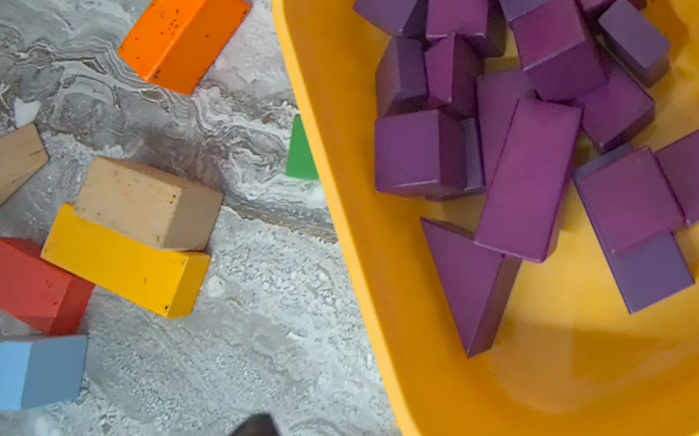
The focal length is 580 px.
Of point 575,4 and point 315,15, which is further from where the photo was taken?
point 315,15

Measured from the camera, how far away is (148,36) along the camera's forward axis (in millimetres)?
345

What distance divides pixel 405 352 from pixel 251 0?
22.0cm

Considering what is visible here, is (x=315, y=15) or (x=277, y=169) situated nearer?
(x=315, y=15)

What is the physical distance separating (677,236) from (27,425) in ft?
1.147

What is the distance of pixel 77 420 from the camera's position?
37.7cm

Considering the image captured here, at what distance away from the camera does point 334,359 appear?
305 millimetres

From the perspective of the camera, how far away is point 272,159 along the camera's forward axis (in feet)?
1.098

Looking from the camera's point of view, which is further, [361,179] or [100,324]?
[100,324]

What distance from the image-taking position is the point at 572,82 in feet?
0.741

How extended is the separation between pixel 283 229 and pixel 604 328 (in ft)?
0.554

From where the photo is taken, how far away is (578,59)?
0.705ft

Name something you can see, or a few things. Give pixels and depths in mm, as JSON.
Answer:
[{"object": "purple bricks", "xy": [528, 76], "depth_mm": 223}]

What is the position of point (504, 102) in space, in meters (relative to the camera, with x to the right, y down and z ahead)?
(0.068, -0.047, 0.251)

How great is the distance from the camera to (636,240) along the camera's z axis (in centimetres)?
19.3

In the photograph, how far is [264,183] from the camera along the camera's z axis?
336 mm

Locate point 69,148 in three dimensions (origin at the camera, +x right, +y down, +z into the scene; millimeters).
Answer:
(-154, -42, 406)

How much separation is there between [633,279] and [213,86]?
0.824ft
